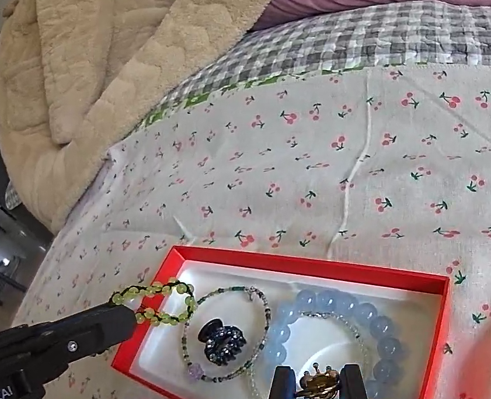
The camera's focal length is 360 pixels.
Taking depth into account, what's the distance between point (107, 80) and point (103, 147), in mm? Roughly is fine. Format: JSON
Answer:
{"value_mm": 229}
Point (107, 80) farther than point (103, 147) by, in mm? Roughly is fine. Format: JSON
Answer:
{"value_mm": 141}
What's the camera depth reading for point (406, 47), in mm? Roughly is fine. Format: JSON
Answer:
{"value_mm": 319}
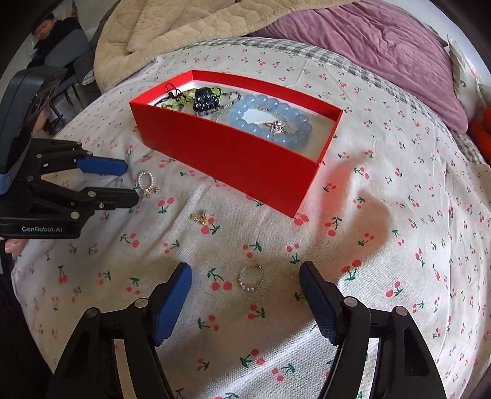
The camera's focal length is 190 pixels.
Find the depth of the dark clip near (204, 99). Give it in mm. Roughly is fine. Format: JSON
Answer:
{"value_mm": 139}
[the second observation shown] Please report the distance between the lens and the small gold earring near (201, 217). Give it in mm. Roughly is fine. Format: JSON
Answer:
{"value_mm": 137}
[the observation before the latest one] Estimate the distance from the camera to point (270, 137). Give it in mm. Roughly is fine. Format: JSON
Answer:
{"value_mm": 363}
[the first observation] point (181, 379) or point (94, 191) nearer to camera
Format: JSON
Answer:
{"value": "point (181, 379)"}
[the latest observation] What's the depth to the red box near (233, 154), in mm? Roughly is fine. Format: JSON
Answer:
{"value_mm": 119}
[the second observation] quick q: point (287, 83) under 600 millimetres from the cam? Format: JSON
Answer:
{"value": true}
